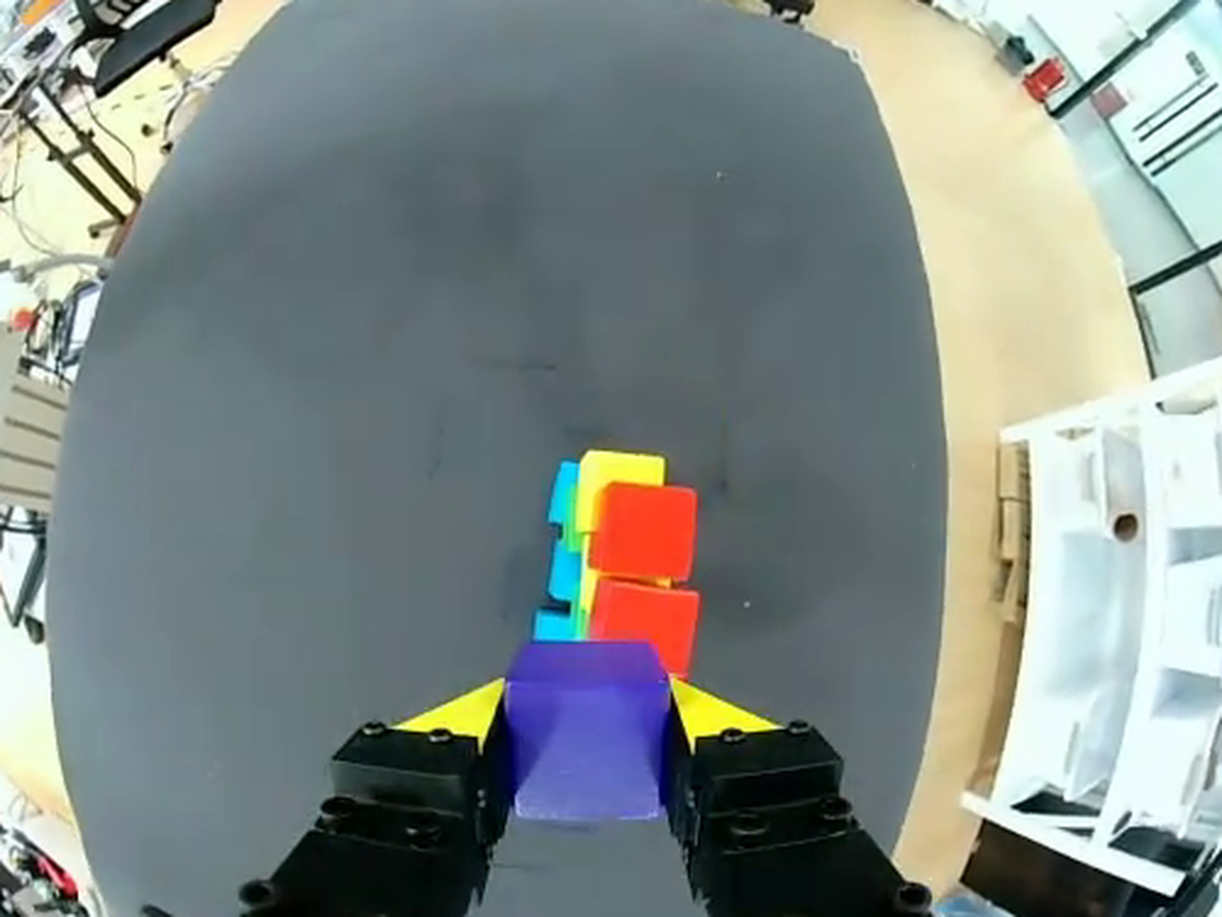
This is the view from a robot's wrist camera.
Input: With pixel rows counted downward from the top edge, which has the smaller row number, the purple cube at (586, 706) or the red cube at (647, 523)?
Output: the red cube
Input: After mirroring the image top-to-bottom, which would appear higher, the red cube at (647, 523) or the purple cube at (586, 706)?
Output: the purple cube
